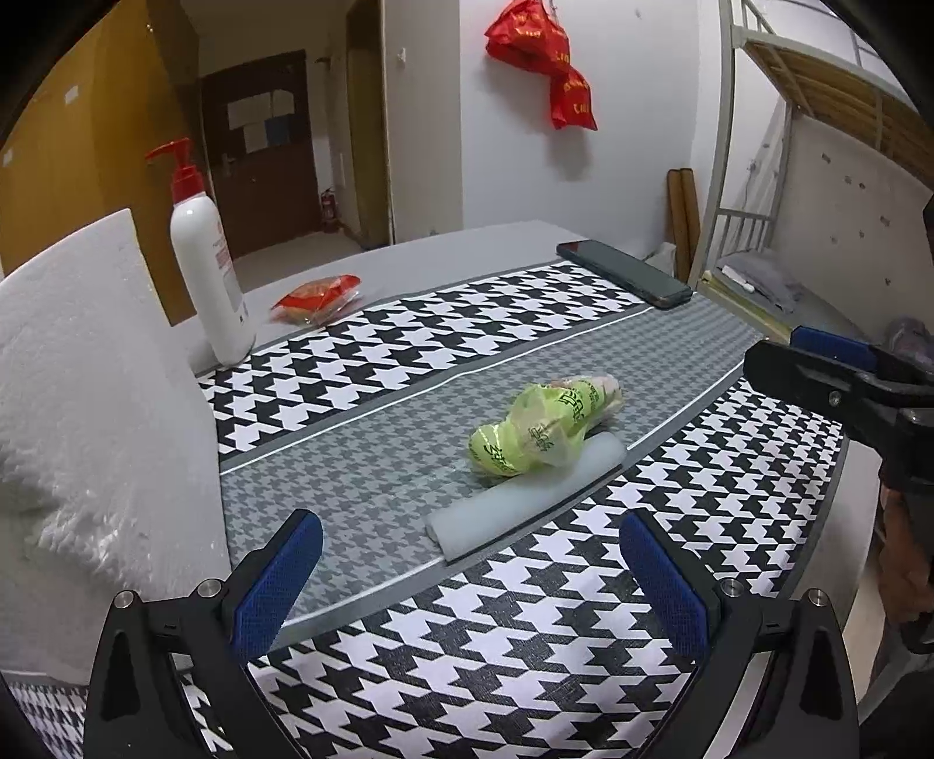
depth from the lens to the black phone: 34.4 centimeters
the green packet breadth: 3.7 centimeters
